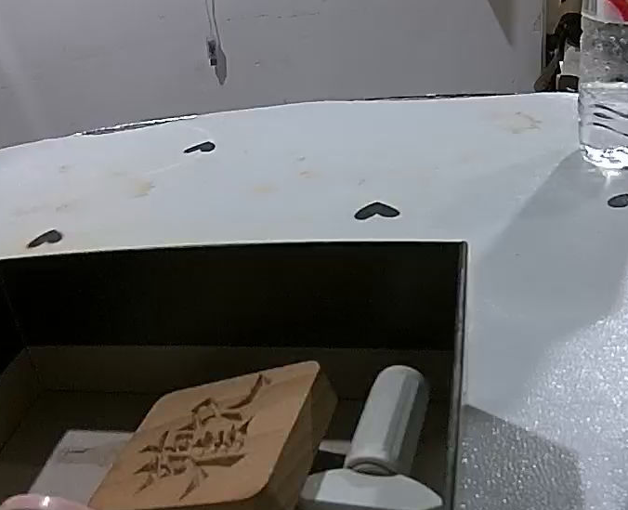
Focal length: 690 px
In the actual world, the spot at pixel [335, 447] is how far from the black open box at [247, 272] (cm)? 6.9 cm
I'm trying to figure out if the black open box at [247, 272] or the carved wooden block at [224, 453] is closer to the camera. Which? the carved wooden block
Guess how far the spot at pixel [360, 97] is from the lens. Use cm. 121.6 cm
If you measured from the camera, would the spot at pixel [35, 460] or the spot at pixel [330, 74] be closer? the spot at pixel [35, 460]
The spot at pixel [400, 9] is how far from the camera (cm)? 114.3 cm
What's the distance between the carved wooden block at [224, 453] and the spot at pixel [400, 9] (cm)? 107.3 cm
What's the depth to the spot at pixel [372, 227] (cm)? 40.0 cm
